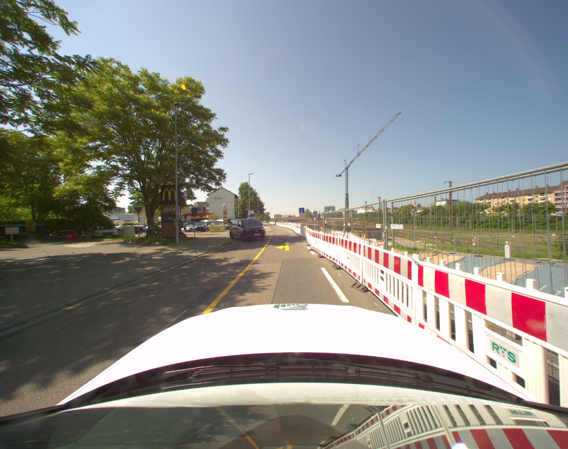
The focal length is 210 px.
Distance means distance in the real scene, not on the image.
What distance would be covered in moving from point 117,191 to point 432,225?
65.9ft

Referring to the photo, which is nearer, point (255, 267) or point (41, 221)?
point (255, 267)

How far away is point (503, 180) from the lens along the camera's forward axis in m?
2.32

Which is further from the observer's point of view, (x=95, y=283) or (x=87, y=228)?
(x=87, y=228)

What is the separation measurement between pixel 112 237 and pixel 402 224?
25928 mm

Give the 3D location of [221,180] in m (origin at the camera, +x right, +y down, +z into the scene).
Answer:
(-6.40, -4.05, 20.59)

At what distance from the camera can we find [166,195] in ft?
55.5

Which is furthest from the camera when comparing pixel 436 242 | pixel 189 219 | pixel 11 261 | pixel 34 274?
pixel 189 219

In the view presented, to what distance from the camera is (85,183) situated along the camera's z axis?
49.1 ft

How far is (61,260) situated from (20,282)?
13.2ft

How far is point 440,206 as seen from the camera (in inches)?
126

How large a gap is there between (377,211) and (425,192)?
1.76 meters

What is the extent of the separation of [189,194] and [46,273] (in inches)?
532

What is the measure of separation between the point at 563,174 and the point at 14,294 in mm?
9123

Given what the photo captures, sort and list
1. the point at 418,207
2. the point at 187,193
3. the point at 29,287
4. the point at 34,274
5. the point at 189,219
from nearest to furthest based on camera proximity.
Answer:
the point at 418,207 < the point at 29,287 < the point at 34,274 < the point at 187,193 < the point at 189,219

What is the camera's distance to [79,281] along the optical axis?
584 centimetres

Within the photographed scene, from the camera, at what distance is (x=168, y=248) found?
13.1 meters

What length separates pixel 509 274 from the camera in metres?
13.7

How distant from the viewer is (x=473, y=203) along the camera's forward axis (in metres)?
2.70

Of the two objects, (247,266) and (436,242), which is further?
(436,242)

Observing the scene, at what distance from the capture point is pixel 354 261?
5445 mm

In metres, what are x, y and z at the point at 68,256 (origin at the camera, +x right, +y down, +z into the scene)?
(-10.51, 1.56, 10.17)

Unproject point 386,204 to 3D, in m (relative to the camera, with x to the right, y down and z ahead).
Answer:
(2.18, -0.40, 4.70)
